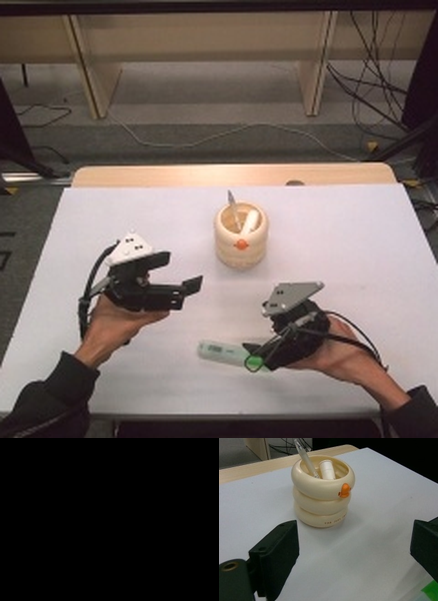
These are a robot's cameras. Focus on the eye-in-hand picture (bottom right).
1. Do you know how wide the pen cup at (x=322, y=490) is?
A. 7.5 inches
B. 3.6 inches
B
